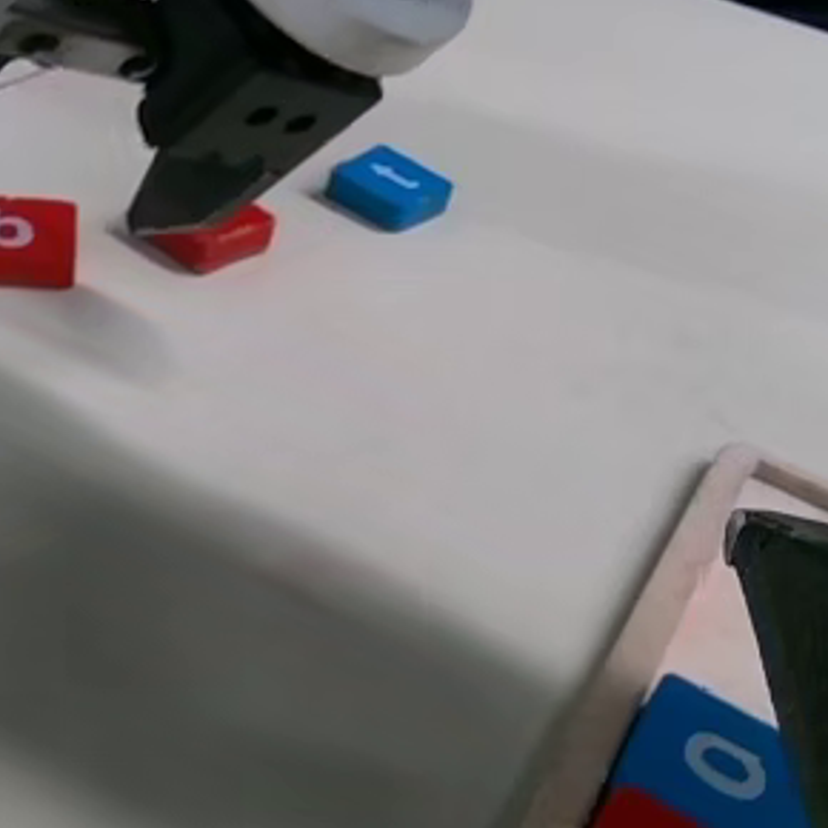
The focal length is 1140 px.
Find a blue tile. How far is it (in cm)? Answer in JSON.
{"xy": [386, 192], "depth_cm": 35.1}
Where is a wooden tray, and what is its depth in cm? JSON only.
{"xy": [678, 632], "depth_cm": 22.8}
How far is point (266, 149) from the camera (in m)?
0.214
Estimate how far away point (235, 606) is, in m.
0.215
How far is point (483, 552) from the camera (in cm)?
24.1
